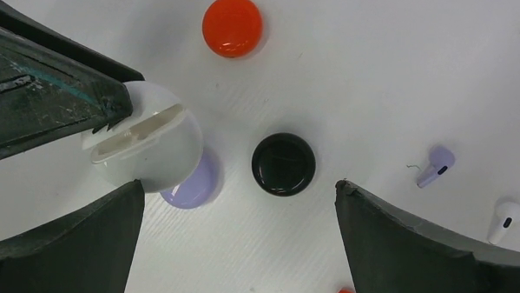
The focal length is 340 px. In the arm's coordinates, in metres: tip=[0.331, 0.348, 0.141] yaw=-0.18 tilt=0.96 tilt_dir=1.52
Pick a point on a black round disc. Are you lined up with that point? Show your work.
Black round disc: pixel (284, 164)
Going straight down, the gripper lands at: (266, 180)
Error right in the image ≈ 0.014 m
Error up in the image ≈ 0.012 m
Image right, in the arm's axes = (cos(yaw), sin(yaw)) = (cos(-0.18), sin(-0.18)) = (0.984, -0.179)
Image up, in the arm's axes = (-sin(yaw), cos(yaw)) = (0.179, 0.984)
Move = error right × image right + error up × image up = 0.014 × (0.984, -0.179) + 0.012 × (0.179, 0.984) = (0.016, 0.009) m
Goal = tip + move = (0.331, 0.348) + (0.016, 0.009) = (0.347, 0.357) m
Length of the move = √(0.016² + 0.009²) = 0.018 m
Lined up (within 0.02 m)? 0.018 < 0.02, so yes
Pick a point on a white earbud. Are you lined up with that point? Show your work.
White earbud: pixel (508, 212)
Going straight down, the gripper lands at: (266, 180)
Error right in the image ≈ 0.173 m
Error up in the image ≈ -0.023 m
Image right, in the arm's axes = (cos(yaw), sin(yaw)) = (cos(-0.18), sin(-0.18)) = (0.984, -0.179)
Image up, in the arm's axes = (-sin(yaw), cos(yaw)) = (0.179, 0.984)
Move = error right × image right + error up × image up = 0.173 × (0.984, -0.179) + (-0.023) × (0.179, 0.984) = (0.166, -0.054) m
Goal = tip + move = (0.331, 0.348) + (0.166, -0.054) = (0.497, 0.294) m
Length of the move = √(0.166² + (-0.054)²) = 0.175 m
Lined up (within 0.02 m)? 0.175 ≥ 0.02, so no
